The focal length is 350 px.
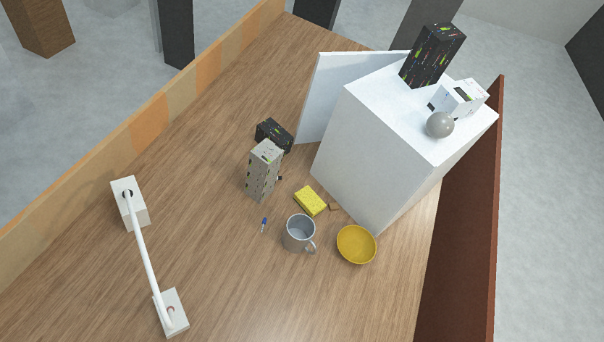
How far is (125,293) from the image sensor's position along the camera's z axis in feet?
2.88

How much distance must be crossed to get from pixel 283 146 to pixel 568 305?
6.143 feet

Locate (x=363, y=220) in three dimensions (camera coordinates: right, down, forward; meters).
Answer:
(0.196, 0.158, 1.113)

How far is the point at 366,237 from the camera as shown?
1.10 meters

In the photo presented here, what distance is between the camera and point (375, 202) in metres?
1.03

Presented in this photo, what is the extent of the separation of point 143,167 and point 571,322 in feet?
7.26

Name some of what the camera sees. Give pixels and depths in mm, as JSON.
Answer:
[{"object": "ball", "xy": [439, 124], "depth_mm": 822}, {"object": "box", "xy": [431, 54], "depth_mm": 883}, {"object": "mug", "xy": [300, 230], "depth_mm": 1079}]

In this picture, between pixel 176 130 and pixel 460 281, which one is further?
pixel 176 130

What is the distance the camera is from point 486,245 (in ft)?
3.46

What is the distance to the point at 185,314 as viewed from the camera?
2.776 feet

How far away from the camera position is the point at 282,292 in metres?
0.96

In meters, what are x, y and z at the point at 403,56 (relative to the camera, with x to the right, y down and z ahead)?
(0.315, -0.356, 1.088)

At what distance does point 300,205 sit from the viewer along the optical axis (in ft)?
3.69

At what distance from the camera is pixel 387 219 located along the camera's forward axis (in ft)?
3.35

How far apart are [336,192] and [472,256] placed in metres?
0.47

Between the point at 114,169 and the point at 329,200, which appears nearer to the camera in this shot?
the point at 114,169

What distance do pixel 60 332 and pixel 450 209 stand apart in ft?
4.47
